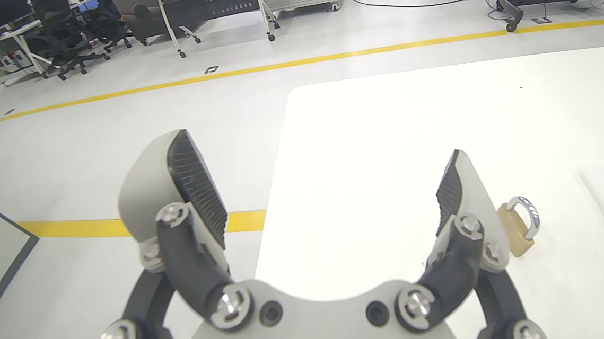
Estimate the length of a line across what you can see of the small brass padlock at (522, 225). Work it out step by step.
Physical size ≈ 5.0 cm
Endpoints: (512, 198), (530, 247)
Apparent size = sqrt((530 - 512)^2 + (247 - 198)^2) = 52 px
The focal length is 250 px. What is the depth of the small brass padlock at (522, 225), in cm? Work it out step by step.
Distance from the camera = focal length * physical size / apparent size = 250 * 5.0 / 52 = 24.0 cm
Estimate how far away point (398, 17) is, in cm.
249.0
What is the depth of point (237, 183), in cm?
132.9
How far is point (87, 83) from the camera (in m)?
2.735
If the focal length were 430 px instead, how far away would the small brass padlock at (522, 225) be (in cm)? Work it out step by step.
Distance from the camera = focal length * physical size / apparent size = 430 * 5.0 / 52 = 41.3 cm
